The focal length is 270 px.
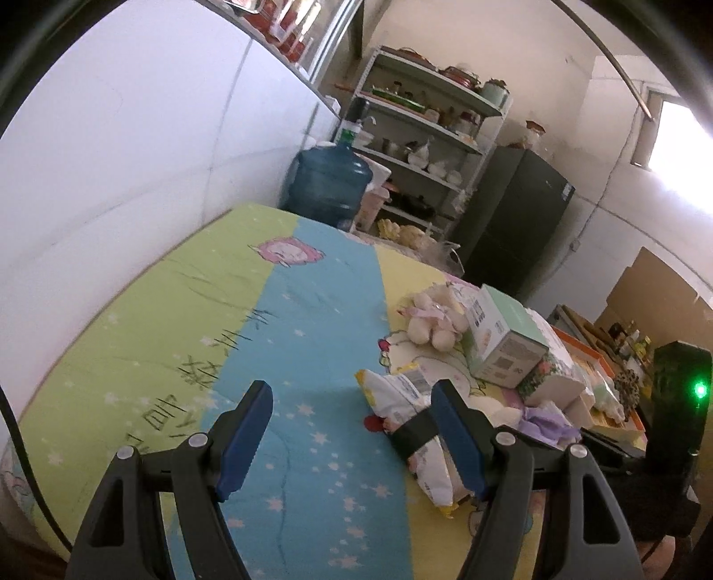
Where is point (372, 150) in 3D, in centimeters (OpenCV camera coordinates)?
(13.5, -114.7, 170.2)

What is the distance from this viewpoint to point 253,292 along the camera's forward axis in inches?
9.57

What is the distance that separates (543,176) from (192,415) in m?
2.17

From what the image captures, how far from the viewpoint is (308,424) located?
6.33 inches

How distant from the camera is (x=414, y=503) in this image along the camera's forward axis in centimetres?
13.7

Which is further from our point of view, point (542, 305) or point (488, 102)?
point (542, 305)

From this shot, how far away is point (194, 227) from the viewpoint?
313mm

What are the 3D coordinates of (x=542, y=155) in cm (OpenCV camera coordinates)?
(160.4, -133.1, 163.4)

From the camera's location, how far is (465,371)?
0.853ft

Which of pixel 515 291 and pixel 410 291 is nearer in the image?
pixel 410 291

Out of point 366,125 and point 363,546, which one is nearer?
point 363,546

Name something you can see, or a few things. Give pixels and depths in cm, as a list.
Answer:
- table (146, 339): 15.7 cm
- snack bag (414, 426): 15.7 cm

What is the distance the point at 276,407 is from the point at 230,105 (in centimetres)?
35.3

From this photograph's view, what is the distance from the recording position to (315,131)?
2.963ft

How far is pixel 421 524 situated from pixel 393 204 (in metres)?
2.00

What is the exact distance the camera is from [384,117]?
1690 mm

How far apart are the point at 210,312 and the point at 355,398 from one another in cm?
13.4

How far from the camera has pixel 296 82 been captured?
0.42 m
